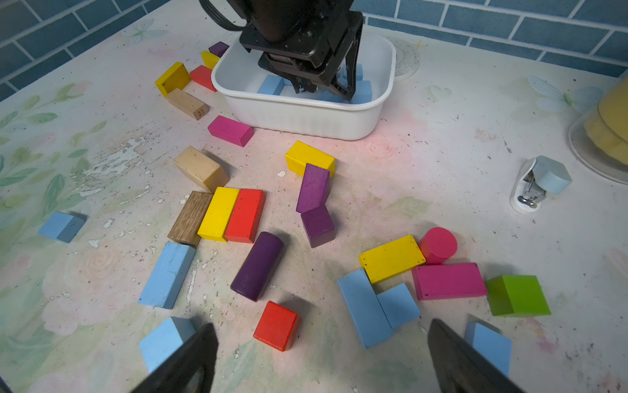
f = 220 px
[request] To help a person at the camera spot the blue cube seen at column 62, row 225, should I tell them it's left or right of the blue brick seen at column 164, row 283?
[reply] Left.
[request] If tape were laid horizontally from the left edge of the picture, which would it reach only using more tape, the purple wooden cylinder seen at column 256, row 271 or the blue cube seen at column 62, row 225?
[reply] The purple wooden cylinder.
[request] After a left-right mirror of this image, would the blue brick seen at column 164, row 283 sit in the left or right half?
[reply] Right.
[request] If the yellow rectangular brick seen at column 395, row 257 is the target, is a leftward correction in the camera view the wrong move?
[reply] Yes.
